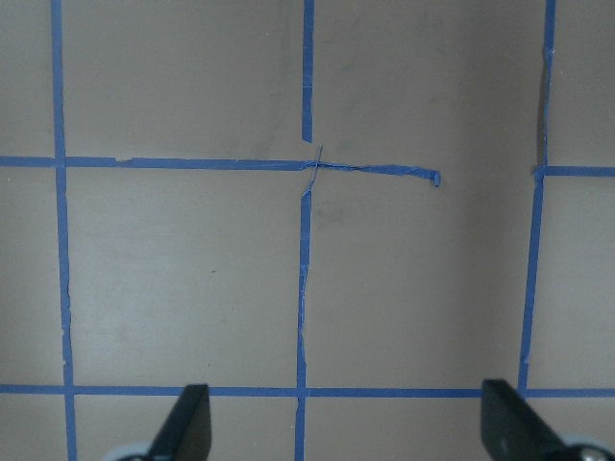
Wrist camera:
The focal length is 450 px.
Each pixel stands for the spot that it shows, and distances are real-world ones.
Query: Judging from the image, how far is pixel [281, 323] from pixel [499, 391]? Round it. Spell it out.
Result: thirty-four centimetres
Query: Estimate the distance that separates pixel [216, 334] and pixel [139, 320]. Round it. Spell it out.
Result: eight centimetres
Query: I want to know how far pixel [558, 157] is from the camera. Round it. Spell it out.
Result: forty-five centimetres
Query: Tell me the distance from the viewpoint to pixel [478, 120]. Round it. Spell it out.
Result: forty-four centimetres
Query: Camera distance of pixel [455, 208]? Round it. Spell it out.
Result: forty-five centimetres
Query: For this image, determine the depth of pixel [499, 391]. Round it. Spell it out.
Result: thirteen centimetres
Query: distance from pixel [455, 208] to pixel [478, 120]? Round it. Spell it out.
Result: nine centimetres
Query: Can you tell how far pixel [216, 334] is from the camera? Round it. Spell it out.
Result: forty-six centimetres
